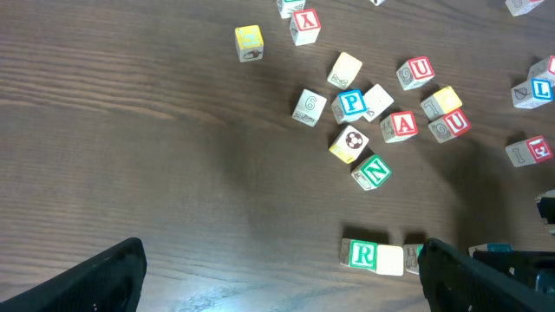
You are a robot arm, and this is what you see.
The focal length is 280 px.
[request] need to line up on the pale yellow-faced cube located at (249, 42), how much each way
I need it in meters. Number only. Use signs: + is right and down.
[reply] (-0.037, -0.047)
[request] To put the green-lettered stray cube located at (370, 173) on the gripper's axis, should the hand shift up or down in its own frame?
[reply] down
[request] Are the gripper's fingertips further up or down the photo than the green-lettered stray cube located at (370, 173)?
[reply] down
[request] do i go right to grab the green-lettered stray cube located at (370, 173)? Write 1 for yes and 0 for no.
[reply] 1
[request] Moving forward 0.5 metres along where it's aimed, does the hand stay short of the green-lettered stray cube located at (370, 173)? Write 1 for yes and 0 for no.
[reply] 0
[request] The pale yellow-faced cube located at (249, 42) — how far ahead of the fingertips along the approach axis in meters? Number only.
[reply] 0.295
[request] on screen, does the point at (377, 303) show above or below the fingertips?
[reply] below
